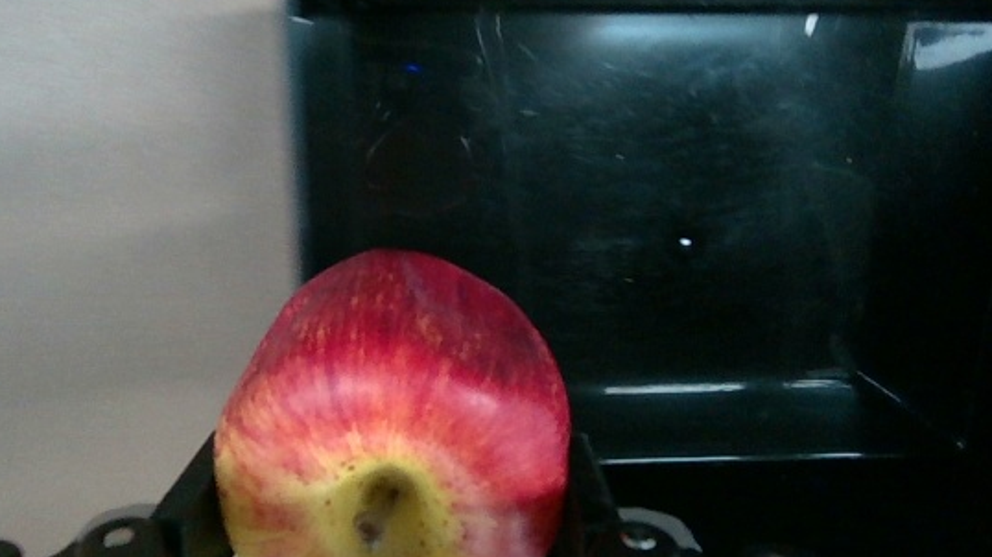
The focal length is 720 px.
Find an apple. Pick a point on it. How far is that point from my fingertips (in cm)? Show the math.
Where the fingertips would meet: at (398, 486), depth ≈ 16.4 cm
Apple: at (393, 425), depth ≈ 12.0 cm
Ahead = object depth - fingertip depth = 12.0 - 16.4 = -4.4 cm
Right of the fingertips ≈ 0.2 cm
Down from the fingertips ≈ -2.7 cm
Total distance = √(ahead² + right² + down²) = √((-4.4)² + 0.2² + (-2.7)²) = 5.2 cm
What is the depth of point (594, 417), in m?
0.348
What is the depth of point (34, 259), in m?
0.325
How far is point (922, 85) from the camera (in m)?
0.317
